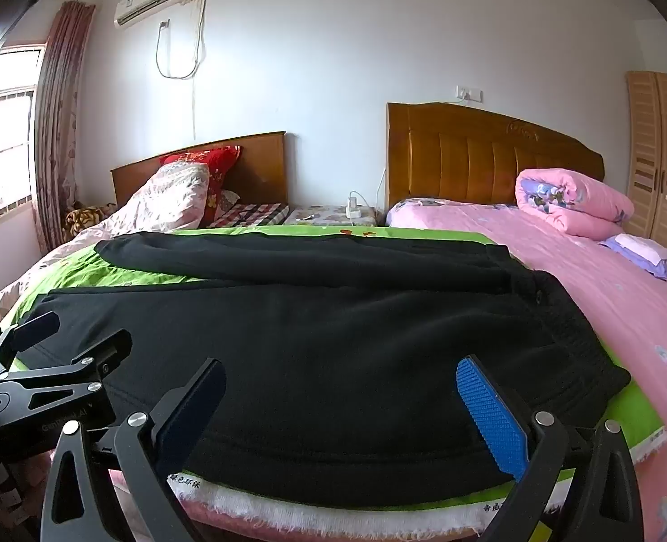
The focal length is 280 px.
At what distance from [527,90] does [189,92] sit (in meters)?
2.28

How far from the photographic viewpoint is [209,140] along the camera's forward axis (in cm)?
157.2

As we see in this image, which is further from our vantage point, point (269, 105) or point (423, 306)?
point (269, 105)

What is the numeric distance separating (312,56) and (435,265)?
164.9cm

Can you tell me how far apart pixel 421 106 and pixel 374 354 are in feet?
5.17

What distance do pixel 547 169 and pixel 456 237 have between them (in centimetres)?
110.0

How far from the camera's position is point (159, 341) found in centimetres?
25.0

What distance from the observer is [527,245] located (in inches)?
30.97

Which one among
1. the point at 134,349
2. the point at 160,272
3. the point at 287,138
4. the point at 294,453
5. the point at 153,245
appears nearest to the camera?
the point at 294,453

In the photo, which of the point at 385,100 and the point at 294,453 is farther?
the point at 385,100

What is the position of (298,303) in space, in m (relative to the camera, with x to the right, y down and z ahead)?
(-0.040, 0.036, 0.312)

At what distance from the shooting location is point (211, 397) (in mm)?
90

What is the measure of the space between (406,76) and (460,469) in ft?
5.92

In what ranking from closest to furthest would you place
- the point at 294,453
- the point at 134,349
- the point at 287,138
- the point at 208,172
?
the point at 294,453 < the point at 134,349 < the point at 208,172 < the point at 287,138

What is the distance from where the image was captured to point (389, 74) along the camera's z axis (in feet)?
4.39

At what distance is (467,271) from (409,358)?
0.16m

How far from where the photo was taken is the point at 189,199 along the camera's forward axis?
118.9cm

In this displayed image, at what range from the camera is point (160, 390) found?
0.626 feet

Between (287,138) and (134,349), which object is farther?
(287,138)

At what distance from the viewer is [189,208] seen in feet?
3.84

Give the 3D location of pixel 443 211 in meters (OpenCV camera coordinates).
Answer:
(0.500, -0.276, 1.181)

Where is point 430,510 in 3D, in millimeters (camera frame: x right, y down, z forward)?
(54, 136, 107)

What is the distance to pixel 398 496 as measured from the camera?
0.12 metres
